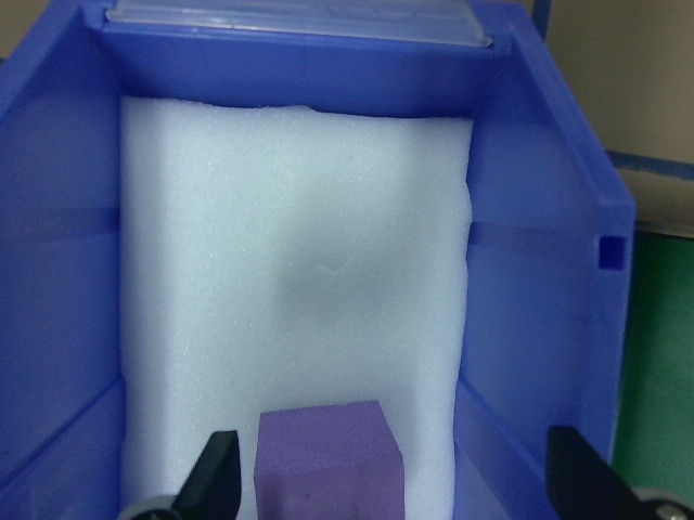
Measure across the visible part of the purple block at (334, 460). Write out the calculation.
Actual size ≈ 6.0 cm
Opposite edges: (256, 460), (401, 460)
Size in the image = 401 - 256 = 145 px
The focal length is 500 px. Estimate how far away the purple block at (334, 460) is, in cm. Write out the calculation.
Distance = focal length × actual size / size in the image = 500 × 6.0 / 145 = 20.7 cm
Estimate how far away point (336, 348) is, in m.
0.26
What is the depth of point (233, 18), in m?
0.20
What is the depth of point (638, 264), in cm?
22.8
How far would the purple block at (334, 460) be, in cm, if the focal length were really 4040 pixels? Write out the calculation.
Distance = focal length × actual size / size in the image = 4040 × 6.0 / 145 = 167.2 cm
